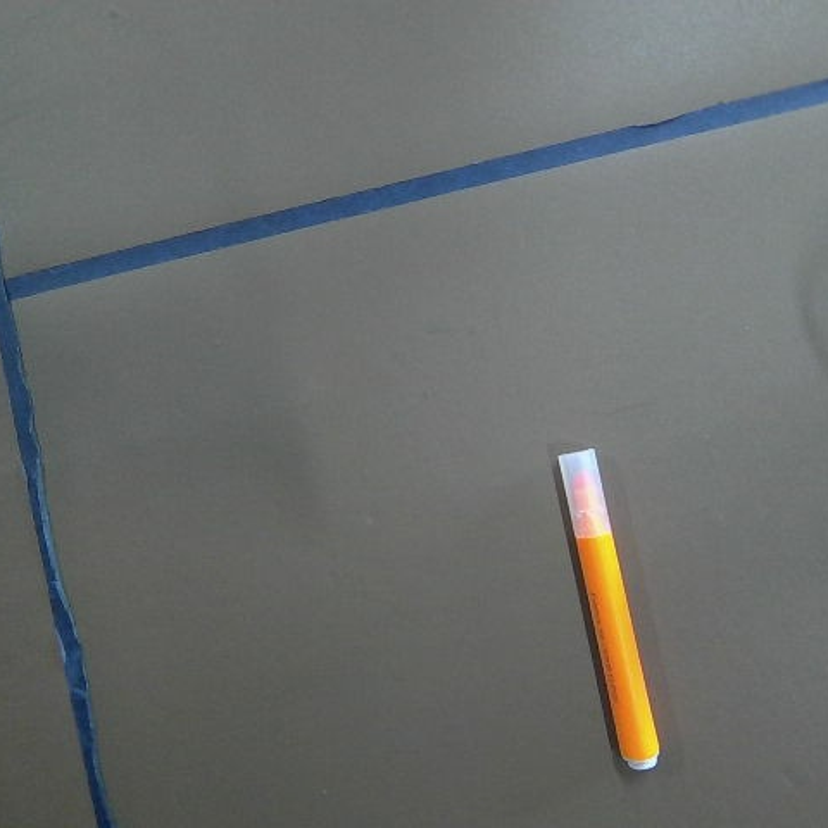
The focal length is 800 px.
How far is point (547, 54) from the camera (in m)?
0.353
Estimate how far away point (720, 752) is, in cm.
33.6
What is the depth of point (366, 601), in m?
0.345
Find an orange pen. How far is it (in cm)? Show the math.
Location: (609, 630)
Opposite edges: (575, 451), (644, 770)
Size in the image = √((644 − 575)² + (770 − 451)²) = 326 px
Real size ≈ 13.3 cm
Depth = focal length × real size / size in the image = 800 × 13.3 / 326 = 32.6 cm
